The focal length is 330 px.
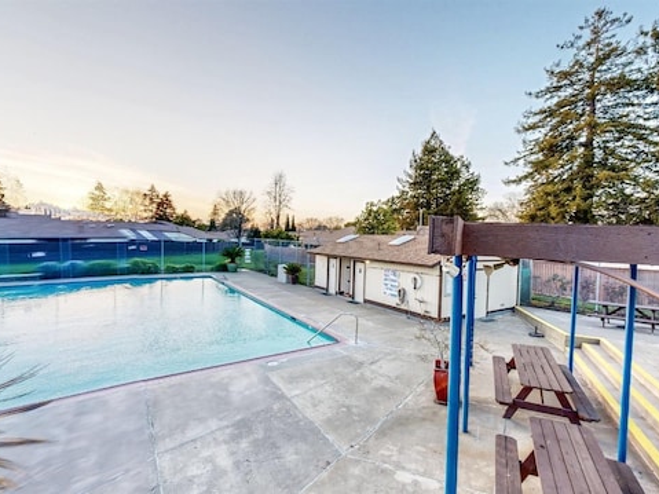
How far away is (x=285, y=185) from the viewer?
3996cm

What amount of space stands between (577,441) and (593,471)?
46 centimetres

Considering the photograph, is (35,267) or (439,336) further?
(35,267)

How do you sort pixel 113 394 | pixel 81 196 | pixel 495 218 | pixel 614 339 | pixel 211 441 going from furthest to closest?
1. pixel 81 196
2. pixel 495 218
3. pixel 614 339
4. pixel 113 394
5. pixel 211 441

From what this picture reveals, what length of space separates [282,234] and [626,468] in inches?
1280

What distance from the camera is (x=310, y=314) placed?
11.3 m

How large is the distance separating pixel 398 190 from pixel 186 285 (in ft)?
61.8

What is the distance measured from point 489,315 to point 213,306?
34.6 ft

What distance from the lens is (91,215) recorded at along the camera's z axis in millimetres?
42877

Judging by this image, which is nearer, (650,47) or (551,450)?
(551,450)

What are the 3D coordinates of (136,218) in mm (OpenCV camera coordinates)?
(-25774, -3913, 47040)

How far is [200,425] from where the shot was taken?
4.67 metres

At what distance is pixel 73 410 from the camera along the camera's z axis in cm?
514

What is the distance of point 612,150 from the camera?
13.0 meters

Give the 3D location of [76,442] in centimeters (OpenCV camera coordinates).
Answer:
(-314, 245, 442)

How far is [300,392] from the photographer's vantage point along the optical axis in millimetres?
5564

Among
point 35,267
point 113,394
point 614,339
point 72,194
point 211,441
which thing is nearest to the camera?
point 211,441

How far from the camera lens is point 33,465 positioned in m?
4.00

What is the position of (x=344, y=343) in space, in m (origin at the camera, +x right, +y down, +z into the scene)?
(0.42, 2.39, 8.17)

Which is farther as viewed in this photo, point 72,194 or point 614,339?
point 72,194

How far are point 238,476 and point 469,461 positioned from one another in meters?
2.63

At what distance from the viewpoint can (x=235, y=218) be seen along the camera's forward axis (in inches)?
1662

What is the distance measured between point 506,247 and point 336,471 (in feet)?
10.2
